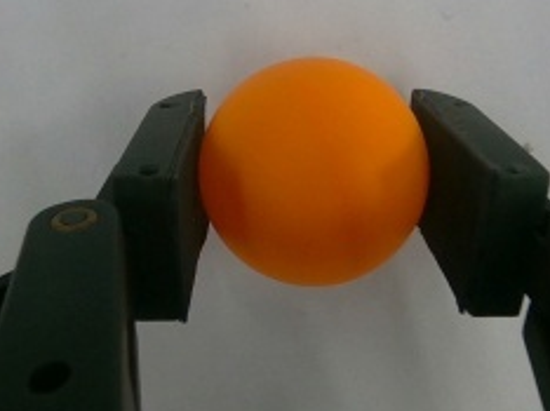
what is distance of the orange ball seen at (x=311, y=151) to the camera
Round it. 8 cm
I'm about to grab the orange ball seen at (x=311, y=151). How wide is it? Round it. 4 cm
